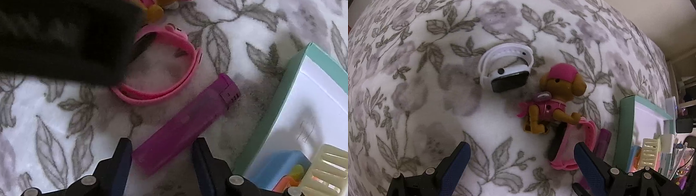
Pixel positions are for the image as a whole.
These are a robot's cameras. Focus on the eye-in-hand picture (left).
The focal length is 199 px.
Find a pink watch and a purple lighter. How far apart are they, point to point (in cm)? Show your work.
Pink watch: at (174, 70), depth ≈ 13.7 cm
Purple lighter: at (187, 122), depth ≈ 12.0 cm
Offset across the image ≈ 3.4 cm
Depth offset = 13.7 − 12.0 = 1.7 cm
Straight-line distance = √(offset across the image² + depth offset²) = √(3.4² + 1.7²) = 3.8 cm
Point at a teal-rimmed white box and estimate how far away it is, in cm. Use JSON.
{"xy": [271, 119], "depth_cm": 10.2}
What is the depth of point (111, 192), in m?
0.070
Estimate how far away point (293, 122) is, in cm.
12.0
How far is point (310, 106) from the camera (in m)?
0.121
